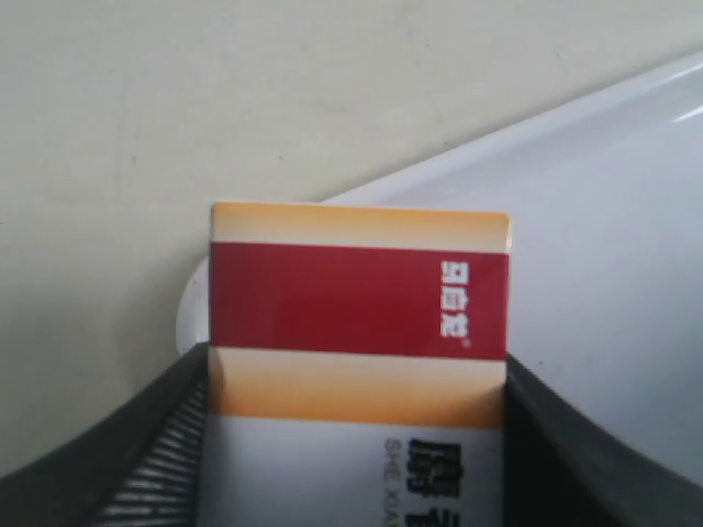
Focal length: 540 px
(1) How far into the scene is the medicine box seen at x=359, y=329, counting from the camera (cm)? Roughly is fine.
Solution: Around 10 cm.
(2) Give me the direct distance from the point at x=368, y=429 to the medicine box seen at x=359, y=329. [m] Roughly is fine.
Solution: Close to 0.02 m.
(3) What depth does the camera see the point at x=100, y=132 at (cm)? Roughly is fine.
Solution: 19 cm.
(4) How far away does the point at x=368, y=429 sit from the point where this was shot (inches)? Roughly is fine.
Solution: About 4 in.
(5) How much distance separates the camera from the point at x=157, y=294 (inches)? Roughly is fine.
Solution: Roughly 7 in.
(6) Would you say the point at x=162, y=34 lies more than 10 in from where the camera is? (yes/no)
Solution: No.
